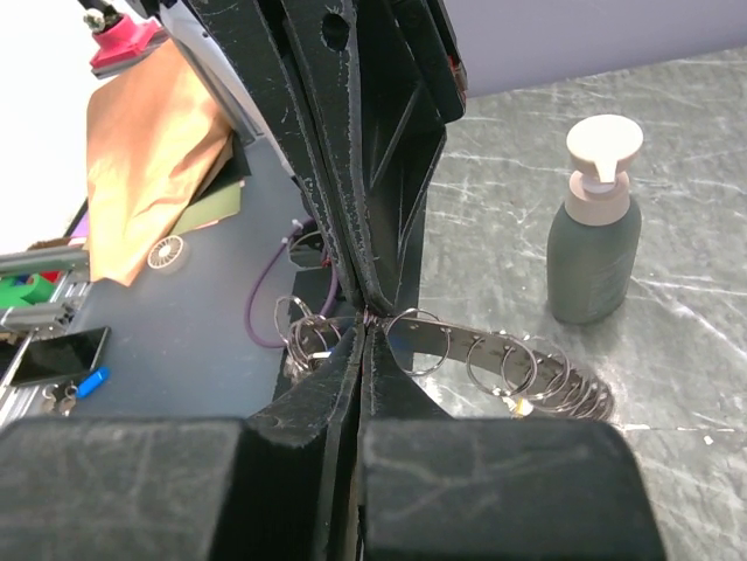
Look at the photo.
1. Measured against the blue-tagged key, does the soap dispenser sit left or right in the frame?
right
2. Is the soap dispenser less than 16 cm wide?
yes
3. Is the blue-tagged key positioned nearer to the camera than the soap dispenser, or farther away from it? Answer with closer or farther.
farther
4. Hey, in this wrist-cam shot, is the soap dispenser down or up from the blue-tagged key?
up
